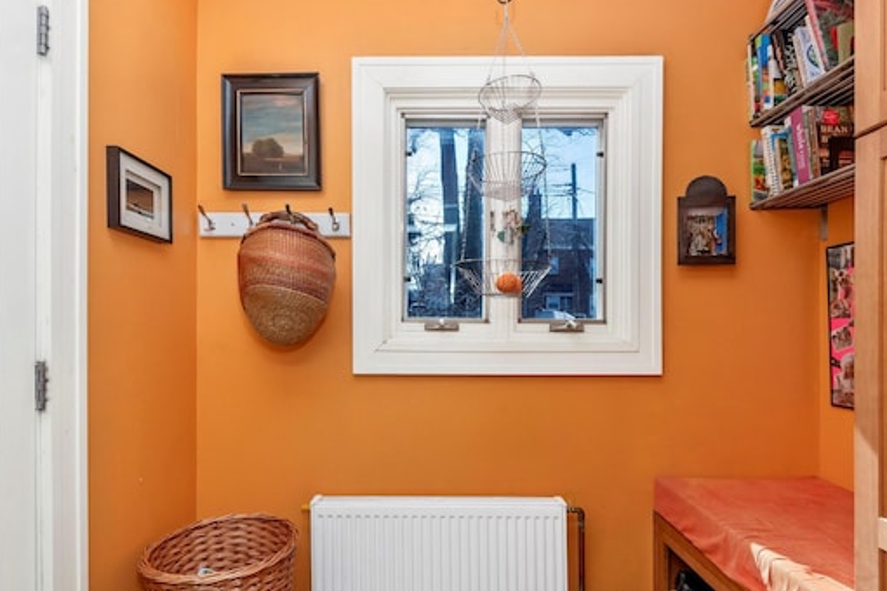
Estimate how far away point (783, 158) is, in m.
1.66
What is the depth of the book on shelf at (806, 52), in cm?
154.3
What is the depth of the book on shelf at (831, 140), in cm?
149.9
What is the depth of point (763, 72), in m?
1.73
